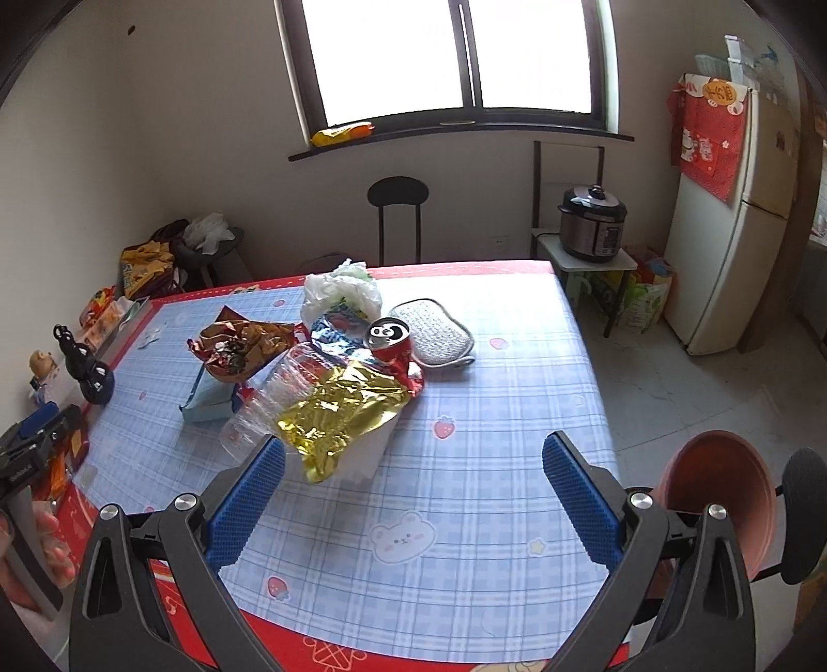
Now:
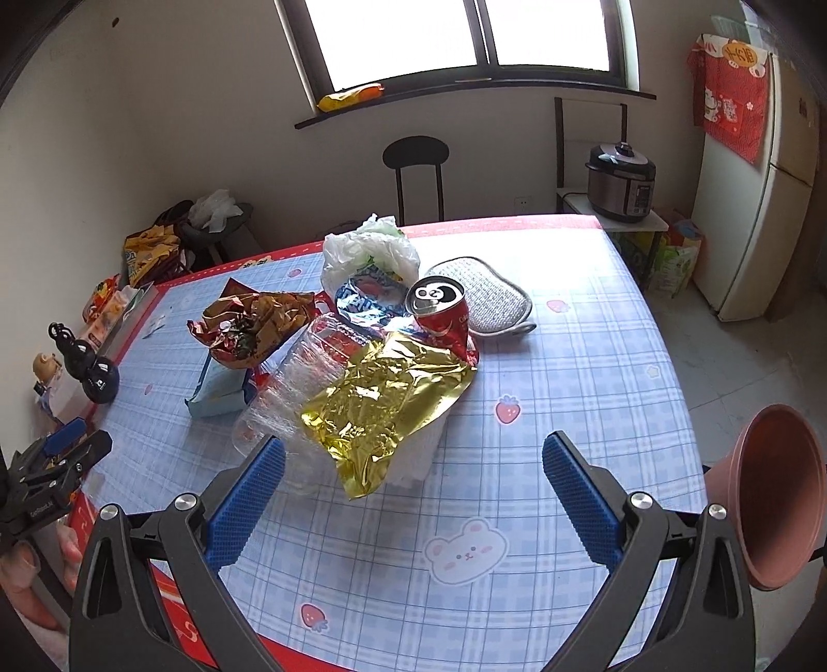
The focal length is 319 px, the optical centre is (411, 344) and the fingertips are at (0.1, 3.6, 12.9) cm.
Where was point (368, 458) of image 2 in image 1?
[326, 453]
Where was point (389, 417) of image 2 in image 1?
[343, 424]
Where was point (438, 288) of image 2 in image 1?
[390, 328]
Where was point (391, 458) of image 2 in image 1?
[341, 453]
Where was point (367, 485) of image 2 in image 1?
[324, 474]
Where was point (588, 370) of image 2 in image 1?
[517, 398]
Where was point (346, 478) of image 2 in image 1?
[309, 469]
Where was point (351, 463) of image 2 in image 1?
[313, 458]
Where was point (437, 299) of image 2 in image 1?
[388, 336]
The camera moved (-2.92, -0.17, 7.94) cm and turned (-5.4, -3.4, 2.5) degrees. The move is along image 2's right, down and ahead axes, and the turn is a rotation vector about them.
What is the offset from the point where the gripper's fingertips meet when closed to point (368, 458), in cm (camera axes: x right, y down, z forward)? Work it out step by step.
Same point in image 1: (326, 453)
Lens distortion: too large to triangulate
Estimated depth ≈ 21.6 cm
Right of the camera ≈ -3.0 cm
Down from the camera ≈ 8.1 cm
From the fingertips = (right, down, depth) - fingertips = (-3.0, 8.1, 21.6) - (0.1, 3.6, 12.9) = (-3.1, 4.5, 8.7) cm
Between the fingers? no
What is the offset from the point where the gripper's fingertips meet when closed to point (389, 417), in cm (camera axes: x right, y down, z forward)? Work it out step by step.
Same point in image 1: (343, 424)
Lens distortion: too large to triangulate
Estimated depth ≈ 22.8 cm
Right of the camera ≈ -1.6 cm
Down from the camera ≈ 5.4 cm
From the fingertips = (right, down, depth) - fingertips = (-1.6, 5.4, 22.8) - (0.1, 3.6, 12.9) = (-1.7, 1.8, 9.9) cm
Between the fingers? no
